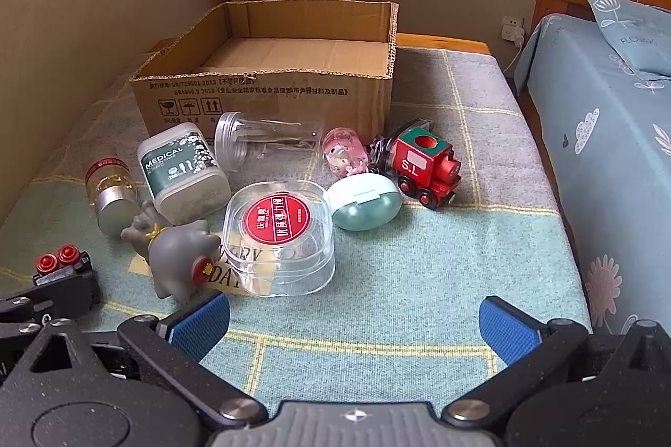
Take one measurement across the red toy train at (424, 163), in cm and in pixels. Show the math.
Physical span ≈ 7.1 cm
Endpoints: (387, 137), (457, 187)
Span in the image = √((457 - 387)² + (187 - 137)²) = 86 px
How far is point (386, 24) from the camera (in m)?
0.503
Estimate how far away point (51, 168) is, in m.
0.351
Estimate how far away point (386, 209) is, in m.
0.293
